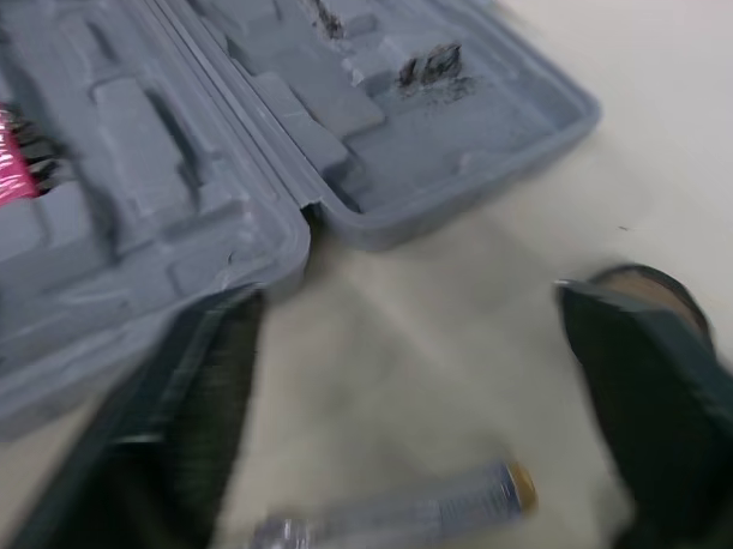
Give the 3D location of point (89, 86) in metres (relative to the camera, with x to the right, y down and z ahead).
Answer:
(-0.108, -0.073, 0.182)

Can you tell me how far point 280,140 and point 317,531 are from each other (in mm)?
119

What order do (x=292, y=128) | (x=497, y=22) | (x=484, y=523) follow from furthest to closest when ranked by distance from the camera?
(x=497, y=22), (x=292, y=128), (x=484, y=523)

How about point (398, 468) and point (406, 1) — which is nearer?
point (398, 468)

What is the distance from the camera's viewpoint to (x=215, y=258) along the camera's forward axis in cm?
15.1

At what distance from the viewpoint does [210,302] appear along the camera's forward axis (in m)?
0.079

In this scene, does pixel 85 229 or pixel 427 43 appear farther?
pixel 427 43

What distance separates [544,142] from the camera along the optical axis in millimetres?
182

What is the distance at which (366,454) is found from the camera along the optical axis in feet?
0.432

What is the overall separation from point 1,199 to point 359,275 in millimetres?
112

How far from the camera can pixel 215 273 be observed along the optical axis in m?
0.147

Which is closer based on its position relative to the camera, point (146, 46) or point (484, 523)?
point (484, 523)

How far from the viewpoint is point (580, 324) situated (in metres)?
0.096

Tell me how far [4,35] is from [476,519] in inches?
9.69

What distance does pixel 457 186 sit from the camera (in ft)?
0.529

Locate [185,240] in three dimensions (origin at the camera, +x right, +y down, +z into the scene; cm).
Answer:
(-5.8, -1.1, 15.2)

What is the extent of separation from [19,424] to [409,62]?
18.2 cm

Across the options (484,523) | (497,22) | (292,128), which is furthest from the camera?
(497,22)

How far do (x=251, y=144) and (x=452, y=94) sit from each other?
99 mm

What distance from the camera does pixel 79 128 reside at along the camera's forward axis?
0.170m

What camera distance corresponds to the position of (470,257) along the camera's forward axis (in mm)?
173

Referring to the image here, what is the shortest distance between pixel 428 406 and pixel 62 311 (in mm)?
112

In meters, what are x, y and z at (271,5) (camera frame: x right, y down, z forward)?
(-0.045, -0.129, 0.223)
